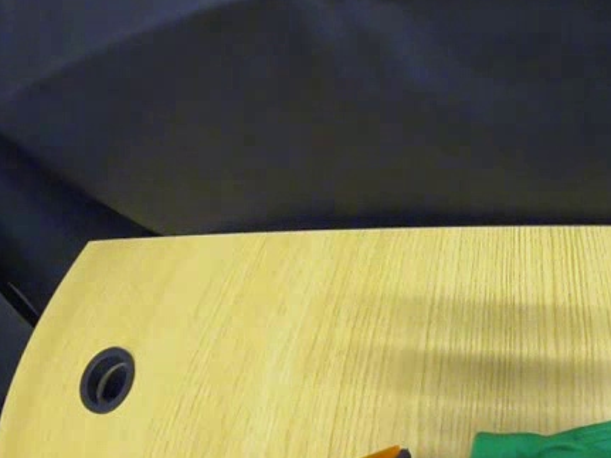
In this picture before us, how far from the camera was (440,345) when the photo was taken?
8.69 inches

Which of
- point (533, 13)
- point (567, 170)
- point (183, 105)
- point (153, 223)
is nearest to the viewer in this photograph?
point (533, 13)

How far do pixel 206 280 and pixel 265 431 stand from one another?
0.140 m

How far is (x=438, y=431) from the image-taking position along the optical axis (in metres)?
0.187

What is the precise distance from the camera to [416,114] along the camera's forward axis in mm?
230

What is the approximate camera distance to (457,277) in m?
0.248

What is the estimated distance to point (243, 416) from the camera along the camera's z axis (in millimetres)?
240

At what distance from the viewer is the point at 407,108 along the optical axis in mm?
230

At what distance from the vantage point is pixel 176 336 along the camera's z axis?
1.016 ft

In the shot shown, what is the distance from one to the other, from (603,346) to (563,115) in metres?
0.139

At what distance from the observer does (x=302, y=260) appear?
307 mm

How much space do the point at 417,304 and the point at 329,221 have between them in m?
0.096

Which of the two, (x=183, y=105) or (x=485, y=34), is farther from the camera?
(x=183, y=105)

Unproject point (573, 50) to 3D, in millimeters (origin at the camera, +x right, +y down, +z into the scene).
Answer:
(112, -101, 172)

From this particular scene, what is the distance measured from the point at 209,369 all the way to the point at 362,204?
0.152 meters

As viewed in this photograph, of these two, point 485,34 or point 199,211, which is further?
point 199,211

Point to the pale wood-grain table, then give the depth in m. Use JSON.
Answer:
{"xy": [312, 328], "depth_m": 0.262}

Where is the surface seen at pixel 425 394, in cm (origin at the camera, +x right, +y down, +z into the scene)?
(5.4, 9.2, 20.3)
